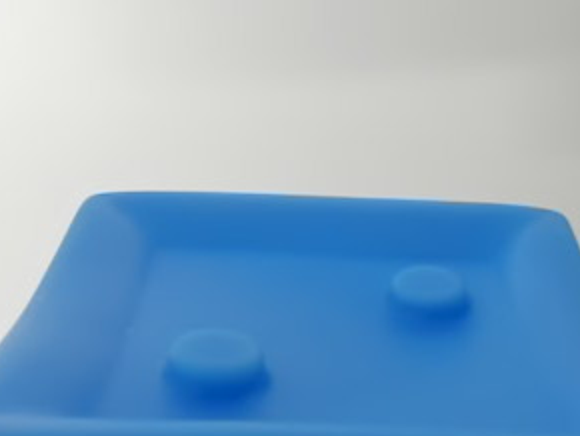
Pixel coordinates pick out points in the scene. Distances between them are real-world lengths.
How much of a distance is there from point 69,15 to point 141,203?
0.150 m

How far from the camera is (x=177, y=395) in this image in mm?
77

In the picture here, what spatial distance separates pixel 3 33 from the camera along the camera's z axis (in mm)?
246

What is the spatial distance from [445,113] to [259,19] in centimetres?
5.1

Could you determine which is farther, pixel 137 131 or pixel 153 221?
pixel 137 131

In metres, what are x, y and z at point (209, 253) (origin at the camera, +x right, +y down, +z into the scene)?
(-0.008, 0.003, 0.102)

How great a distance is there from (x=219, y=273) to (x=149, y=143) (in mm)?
159

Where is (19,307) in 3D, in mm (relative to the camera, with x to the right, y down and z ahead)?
(-70, 23, 268)

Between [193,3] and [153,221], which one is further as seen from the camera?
[193,3]

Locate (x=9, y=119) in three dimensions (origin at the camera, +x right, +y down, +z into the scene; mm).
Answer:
(-69, -24, 252)

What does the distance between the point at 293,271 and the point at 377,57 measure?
0.152m

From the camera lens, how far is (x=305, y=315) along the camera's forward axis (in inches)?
3.53

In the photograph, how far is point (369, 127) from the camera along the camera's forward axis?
0.814 feet

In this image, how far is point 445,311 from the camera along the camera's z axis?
9.0cm

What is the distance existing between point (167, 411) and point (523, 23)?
0.184m

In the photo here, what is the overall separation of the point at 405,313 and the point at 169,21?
167 mm

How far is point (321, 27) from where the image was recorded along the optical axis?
0.241 metres

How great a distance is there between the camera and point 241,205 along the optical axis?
105 millimetres

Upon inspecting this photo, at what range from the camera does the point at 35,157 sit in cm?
25.5

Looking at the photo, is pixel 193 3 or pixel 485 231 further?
pixel 193 3

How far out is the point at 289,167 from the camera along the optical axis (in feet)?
0.828
